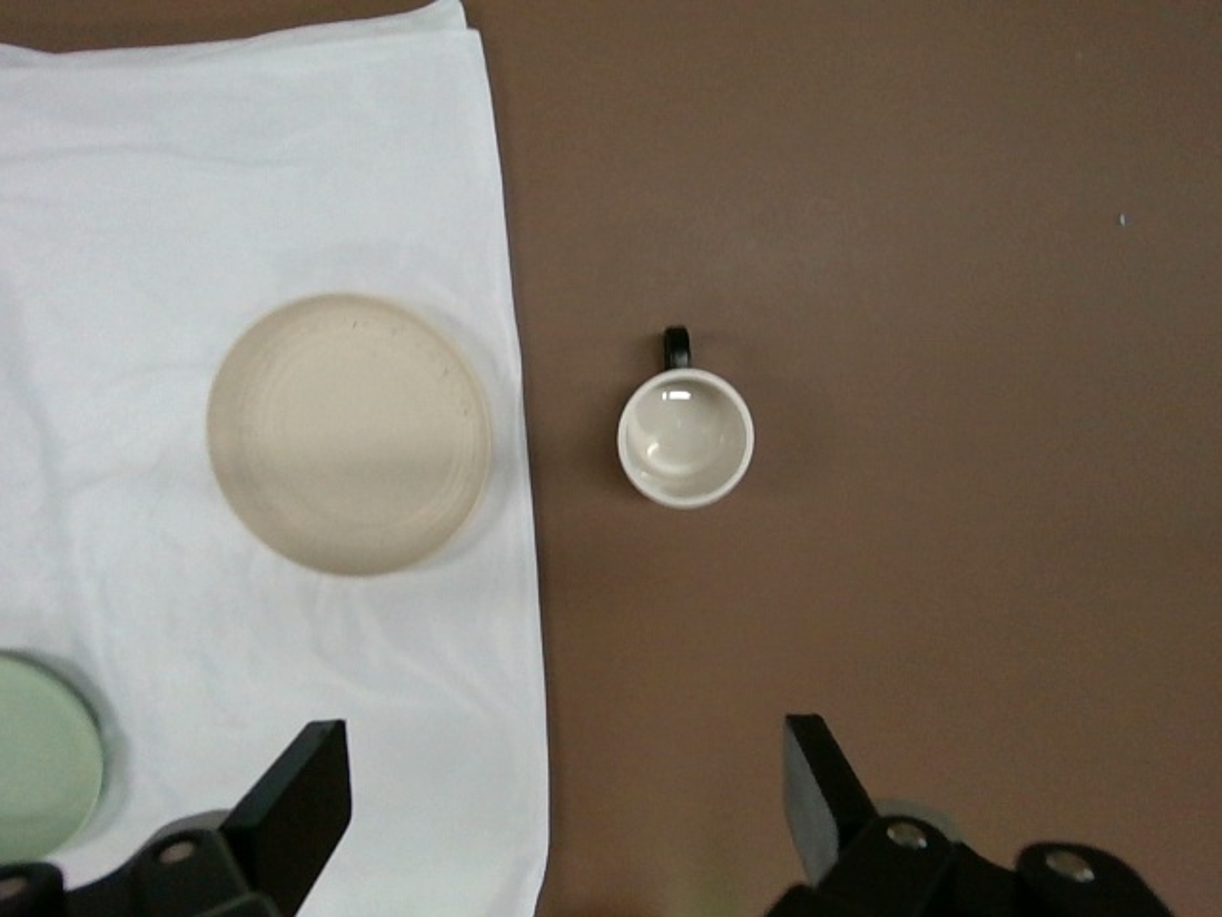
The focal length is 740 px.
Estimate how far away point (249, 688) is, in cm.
63.8
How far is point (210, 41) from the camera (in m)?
0.56
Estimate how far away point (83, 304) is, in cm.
58.8
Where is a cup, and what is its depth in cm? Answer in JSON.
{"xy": [684, 425], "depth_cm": 59.4}
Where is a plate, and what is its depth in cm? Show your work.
Position in the image: (350, 430)
Edge pixels: (209, 434), (489, 434)
Span in pixels = 489 - 209 = 280 px
Actual span ≈ 22.5 cm
Distance = focal length · actual span / span in pixels = 740 · 22.5 / 280 = 59.5 cm
